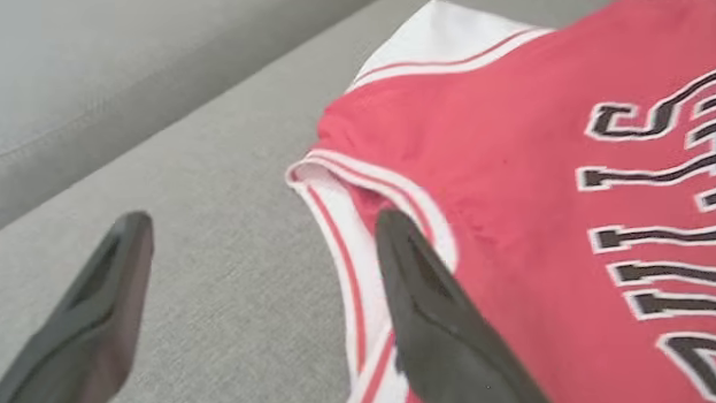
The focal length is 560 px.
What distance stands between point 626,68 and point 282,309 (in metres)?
0.20

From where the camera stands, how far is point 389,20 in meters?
0.47

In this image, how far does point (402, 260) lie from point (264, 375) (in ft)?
0.52

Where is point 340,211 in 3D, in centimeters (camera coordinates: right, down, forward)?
(-0.9, 0.5, 28.9)

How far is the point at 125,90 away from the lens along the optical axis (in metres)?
0.49

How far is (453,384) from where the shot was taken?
81 millimetres

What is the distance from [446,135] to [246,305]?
125 millimetres

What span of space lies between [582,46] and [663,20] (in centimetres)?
3.9

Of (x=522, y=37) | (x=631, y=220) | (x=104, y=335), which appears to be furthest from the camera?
(x=522, y=37)

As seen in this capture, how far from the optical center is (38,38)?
510mm

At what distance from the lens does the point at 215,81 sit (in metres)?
0.55

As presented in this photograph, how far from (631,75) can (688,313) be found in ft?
0.42

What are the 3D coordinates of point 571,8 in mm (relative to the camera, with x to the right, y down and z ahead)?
(159, -146, 446)

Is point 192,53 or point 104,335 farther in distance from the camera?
point 192,53

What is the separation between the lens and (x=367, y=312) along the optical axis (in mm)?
246

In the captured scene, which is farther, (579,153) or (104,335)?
(579,153)

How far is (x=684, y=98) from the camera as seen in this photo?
0.27 metres

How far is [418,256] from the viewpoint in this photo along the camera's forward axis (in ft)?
0.31

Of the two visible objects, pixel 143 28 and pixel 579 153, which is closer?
pixel 579 153

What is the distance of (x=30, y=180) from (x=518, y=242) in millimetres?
396

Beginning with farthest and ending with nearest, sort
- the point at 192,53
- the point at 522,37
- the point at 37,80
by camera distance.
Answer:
the point at 192,53 > the point at 37,80 > the point at 522,37

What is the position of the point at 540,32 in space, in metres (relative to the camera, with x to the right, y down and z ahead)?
(0.101, -0.095, 0.330)

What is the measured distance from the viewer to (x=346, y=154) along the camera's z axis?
303 mm
